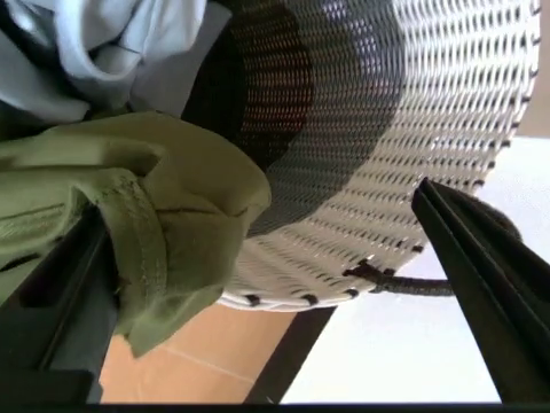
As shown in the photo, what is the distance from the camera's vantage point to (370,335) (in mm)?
788

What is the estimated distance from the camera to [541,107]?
0.726m

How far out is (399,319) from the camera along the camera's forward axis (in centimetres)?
76.1

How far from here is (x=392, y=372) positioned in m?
0.722

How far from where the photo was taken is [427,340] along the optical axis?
0.705 metres

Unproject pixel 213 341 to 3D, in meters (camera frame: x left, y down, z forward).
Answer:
(0.130, 0.284, 0.776)

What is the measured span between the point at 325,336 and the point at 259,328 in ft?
0.492

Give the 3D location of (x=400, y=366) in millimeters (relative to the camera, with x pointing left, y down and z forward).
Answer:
(-237, 304, 718)

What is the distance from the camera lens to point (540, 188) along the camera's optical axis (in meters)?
0.734

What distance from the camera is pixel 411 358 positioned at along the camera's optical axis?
0.703 meters

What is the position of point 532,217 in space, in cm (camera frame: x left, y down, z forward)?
(-49.0, 2.1, 73.4)

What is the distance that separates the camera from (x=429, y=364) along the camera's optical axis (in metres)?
0.678

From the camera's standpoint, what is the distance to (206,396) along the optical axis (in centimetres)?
80.5
